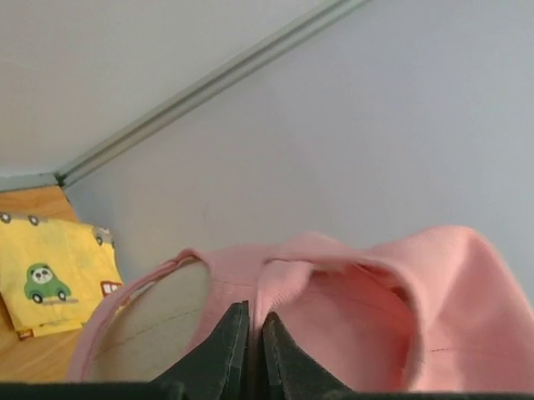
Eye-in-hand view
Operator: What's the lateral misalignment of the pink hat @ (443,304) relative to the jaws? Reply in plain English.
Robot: The lateral move that lines the hand up with the pink hat @ (443,304) is 8.1 cm right.
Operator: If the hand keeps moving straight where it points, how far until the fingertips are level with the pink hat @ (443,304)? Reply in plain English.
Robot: The gripper's remaining advance to be level with the pink hat @ (443,304) is 2.2 cm.
